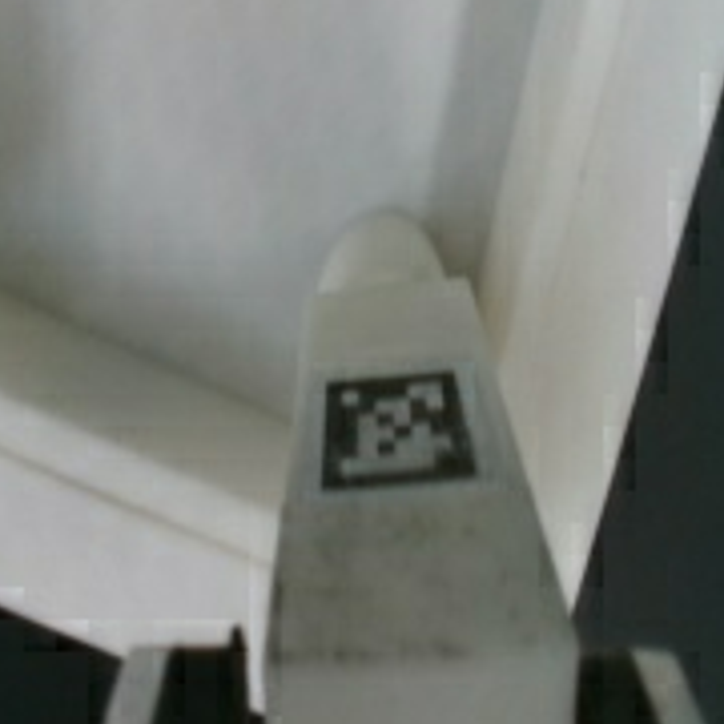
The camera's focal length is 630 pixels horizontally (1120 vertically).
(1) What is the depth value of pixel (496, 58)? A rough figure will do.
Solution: About 14 cm.
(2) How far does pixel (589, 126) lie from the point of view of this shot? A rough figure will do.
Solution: About 12 cm.
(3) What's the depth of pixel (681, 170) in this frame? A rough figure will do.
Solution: About 12 cm.
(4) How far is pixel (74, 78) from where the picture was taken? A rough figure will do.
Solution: About 14 cm.
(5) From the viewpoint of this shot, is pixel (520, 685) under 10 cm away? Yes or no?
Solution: Yes.
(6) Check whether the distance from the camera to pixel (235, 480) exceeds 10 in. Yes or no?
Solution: No.
